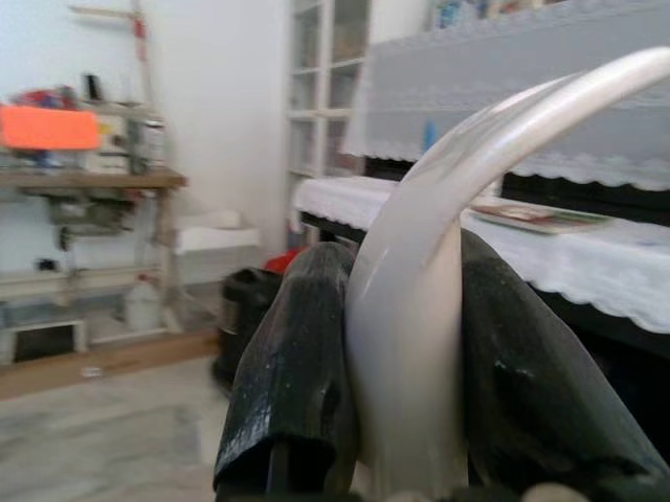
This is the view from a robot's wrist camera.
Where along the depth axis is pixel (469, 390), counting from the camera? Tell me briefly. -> The distance between the lens and pixel (469, 390) is 6.4 cm.
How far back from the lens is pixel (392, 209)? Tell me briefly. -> The camera depth at pixel (392, 209) is 6.7 cm.
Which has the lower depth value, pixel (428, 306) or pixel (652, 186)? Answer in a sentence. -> The nearer to the camera, of pixel (428, 306) and pixel (652, 186), is pixel (428, 306).
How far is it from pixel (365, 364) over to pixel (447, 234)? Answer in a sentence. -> Measured point to point, pixel (365, 364) and pixel (447, 234) are 2.3 cm apart.
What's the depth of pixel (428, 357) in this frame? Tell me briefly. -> Judging by eye, pixel (428, 357) is 6.3 cm from the camera.
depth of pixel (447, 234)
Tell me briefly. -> Looking through the camera, pixel (447, 234) is about 6.1 cm away.
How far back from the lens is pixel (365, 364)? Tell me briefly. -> Pixel (365, 364) lies at roughly 6.5 cm from the camera.
